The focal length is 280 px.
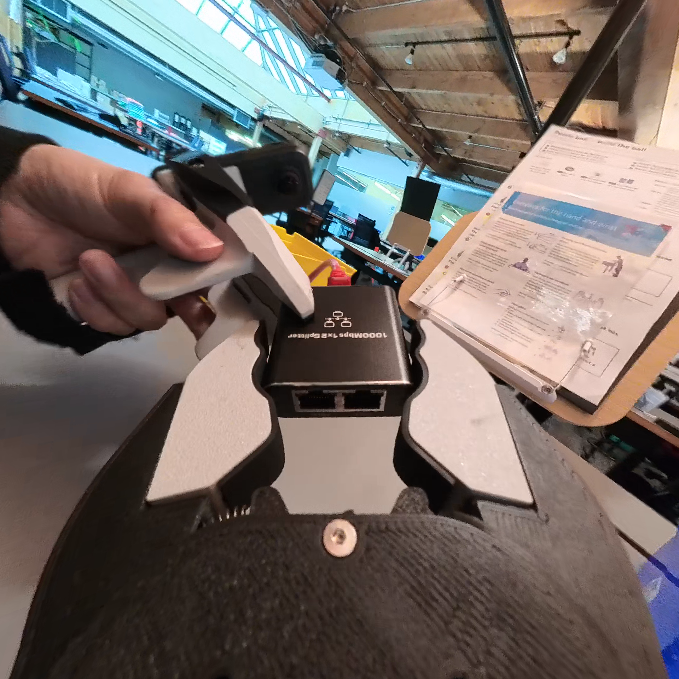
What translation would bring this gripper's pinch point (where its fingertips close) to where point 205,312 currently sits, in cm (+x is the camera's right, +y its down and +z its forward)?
(-7.9, -0.8, 2.3)

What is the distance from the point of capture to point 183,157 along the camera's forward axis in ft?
0.472

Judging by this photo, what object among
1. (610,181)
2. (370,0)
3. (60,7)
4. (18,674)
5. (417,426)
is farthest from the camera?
(60,7)

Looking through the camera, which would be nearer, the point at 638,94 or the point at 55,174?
the point at 55,174

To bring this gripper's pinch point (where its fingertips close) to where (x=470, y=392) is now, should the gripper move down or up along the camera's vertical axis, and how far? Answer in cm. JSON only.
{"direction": "down", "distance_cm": 2.4}

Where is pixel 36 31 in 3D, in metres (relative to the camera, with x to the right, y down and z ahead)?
(-4.462, -4.546, 4.202)

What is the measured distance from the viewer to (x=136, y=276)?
0.481 ft

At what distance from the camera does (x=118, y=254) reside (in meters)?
0.155

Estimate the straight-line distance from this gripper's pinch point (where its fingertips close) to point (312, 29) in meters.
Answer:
6.365

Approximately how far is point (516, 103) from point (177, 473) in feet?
20.972

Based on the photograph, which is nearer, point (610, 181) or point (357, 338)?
point (357, 338)

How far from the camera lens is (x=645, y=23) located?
1.962 meters

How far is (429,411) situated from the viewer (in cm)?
8.0

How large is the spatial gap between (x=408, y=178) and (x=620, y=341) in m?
1.929

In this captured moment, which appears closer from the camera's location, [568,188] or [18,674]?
[18,674]

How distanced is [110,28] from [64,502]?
7.384 metres

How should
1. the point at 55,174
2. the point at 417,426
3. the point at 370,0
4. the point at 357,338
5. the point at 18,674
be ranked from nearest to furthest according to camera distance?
the point at 18,674 → the point at 417,426 → the point at 357,338 → the point at 55,174 → the point at 370,0

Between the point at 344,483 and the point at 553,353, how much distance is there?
0.336 meters

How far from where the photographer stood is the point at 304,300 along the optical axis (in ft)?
0.371

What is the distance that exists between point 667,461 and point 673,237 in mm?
1473

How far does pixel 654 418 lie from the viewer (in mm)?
1197

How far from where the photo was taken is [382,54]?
4758 millimetres

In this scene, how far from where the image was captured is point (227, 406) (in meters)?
0.081

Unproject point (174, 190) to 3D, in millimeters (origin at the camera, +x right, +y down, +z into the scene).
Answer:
(-88, -80, 152)

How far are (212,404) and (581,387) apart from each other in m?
0.443

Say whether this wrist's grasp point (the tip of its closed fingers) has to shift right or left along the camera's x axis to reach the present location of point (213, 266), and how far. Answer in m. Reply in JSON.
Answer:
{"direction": "left", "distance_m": 0.053}

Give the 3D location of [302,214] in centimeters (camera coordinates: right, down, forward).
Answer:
(-45.6, -154.0, 351.9)
